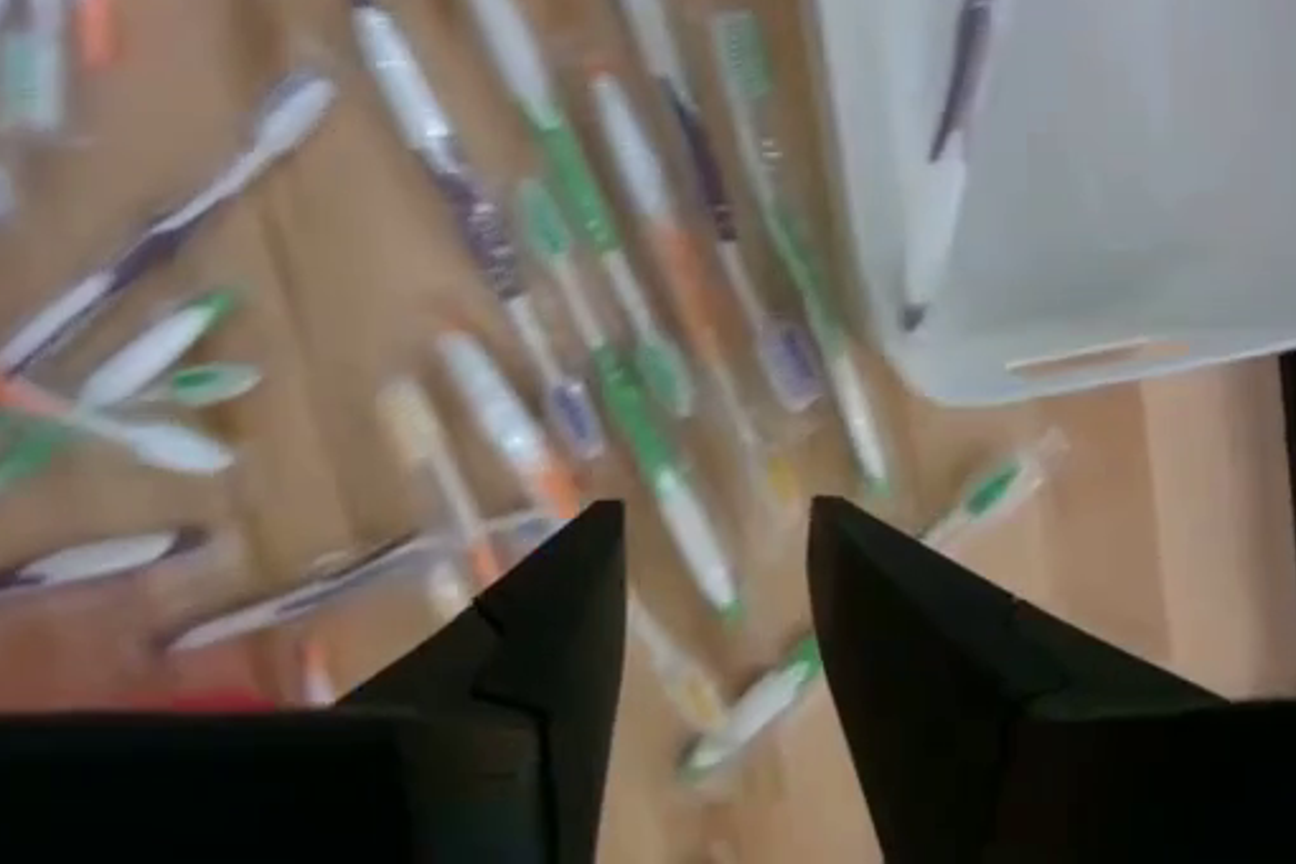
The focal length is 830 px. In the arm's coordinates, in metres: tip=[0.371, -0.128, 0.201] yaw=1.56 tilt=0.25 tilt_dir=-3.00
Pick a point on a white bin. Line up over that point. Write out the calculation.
White bin: at (1116, 181)
Where the gripper would land: (704, 387)
Error right in the image ≈ 0.146 m
Error up in the image ≈ 0.074 m
Image right, in the arm's axes = (cos(yaw), sin(yaw)) = (cos(1.56), sin(1.56)) = (0.011, 1.000)
Image up, in the arm's axes = (-sin(yaw), cos(yaw)) = (-1.000, 0.011)
Move = error right × image right + error up × image up = 0.146 × (0.011, 1.000) + 0.074 × (-1.000, 0.011) = (-0.072, 0.147) m
Target = tip + move = (0.371, -0.128) + (-0.072, 0.147) = (0.299, 0.019) m
Length of the move = √((-0.072)² + 0.147²) = 0.164 m
Lined up before moving (within 0.02 m)? 0.164 ≥ 0.02, so no
